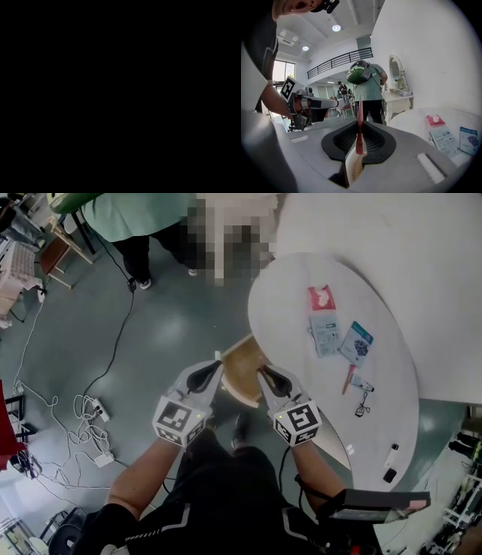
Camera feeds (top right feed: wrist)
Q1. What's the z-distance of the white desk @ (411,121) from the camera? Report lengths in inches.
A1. 9.9 in

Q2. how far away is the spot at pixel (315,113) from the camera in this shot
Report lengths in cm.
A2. 15.7 cm

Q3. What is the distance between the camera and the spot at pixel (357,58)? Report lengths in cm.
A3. 348.7 cm

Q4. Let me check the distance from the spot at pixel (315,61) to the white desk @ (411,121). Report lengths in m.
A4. 6.690 m

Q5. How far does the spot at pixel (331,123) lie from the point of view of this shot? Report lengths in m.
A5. 1.750 m

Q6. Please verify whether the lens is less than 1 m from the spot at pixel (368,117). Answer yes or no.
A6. no

